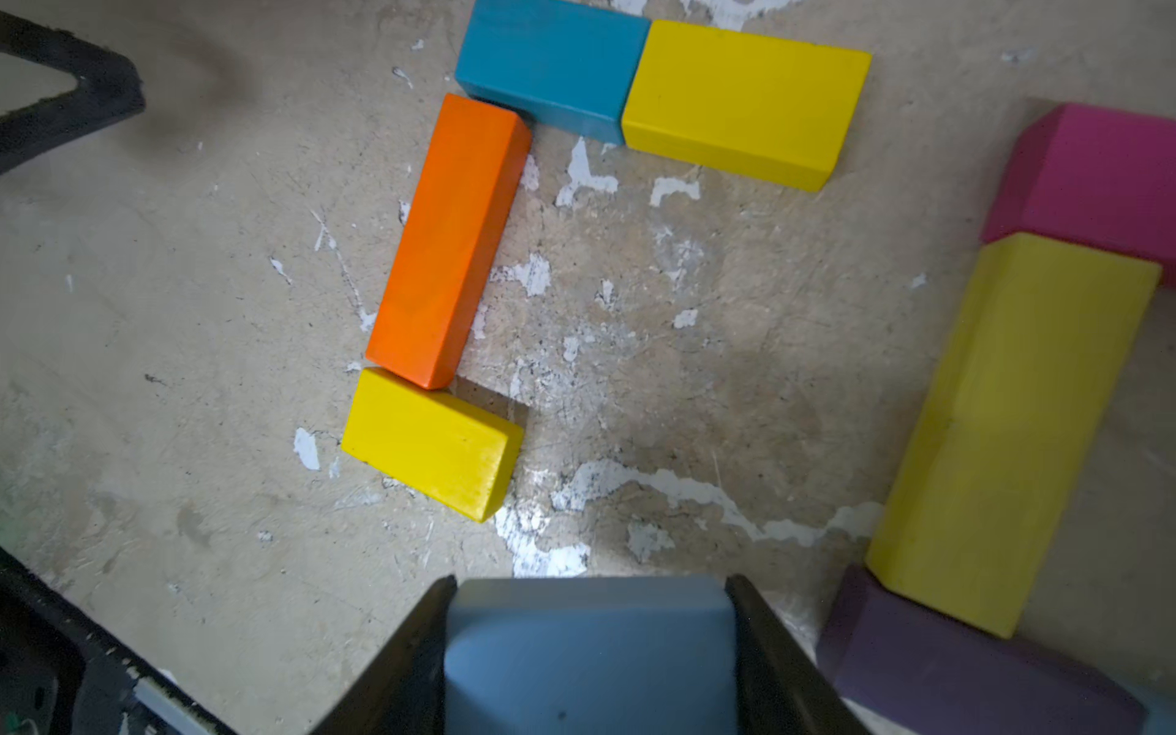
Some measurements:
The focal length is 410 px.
Determine the physical width of the long orange matte block near (479, 146). I need it in centimetres. About 3 centimetres.
What's the depth of the light blue block near (549, 59) in this frame in centimetres? About 13 centimetres.
Tell me the distance between the camera and the long orange matte block near (479, 146). I need it in centimetres. About 13 centimetres.
What depth does the camera see the grey-blue block near (602, 654) at in centimetres? About 9 centimetres.
